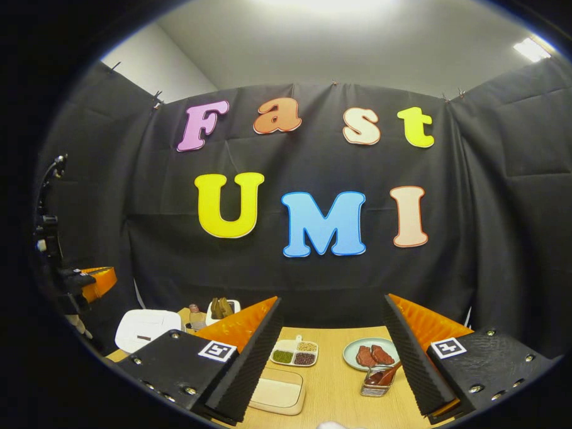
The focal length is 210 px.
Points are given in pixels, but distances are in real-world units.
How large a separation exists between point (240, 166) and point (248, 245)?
1.264 feet

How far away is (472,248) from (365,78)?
203.6 centimetres

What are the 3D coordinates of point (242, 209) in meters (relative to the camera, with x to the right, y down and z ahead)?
(-0.183, -0.022, 0.836)

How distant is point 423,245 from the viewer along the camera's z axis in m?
0.708

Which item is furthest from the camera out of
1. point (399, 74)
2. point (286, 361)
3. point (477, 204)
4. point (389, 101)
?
point (399, 74)

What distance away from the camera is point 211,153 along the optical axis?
885mm

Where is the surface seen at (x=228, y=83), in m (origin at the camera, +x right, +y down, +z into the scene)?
(-0.836, -1.796, 1.951)

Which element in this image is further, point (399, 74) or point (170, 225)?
point (399, 74)

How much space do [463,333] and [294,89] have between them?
113.7cm

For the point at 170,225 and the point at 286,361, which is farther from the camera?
the point at 170,225

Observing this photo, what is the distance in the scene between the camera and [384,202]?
75.7cm

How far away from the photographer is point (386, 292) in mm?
723

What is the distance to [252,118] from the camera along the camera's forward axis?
2.855 ft

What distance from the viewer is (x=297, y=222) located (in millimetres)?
807

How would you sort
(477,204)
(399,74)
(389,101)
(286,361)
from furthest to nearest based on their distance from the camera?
(399,74) → (389,101) → (477,204) → (286,361)

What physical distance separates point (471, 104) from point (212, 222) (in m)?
1.493

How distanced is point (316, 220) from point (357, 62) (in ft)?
6.067

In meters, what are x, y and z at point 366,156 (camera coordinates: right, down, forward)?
(0.335, -0.284, 0.784)

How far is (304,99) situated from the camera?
843 millimetres

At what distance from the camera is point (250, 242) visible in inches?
32.65

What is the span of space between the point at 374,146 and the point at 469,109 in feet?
2.182

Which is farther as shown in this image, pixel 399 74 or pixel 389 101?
pixel 399 74

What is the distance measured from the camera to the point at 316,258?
2.583ft
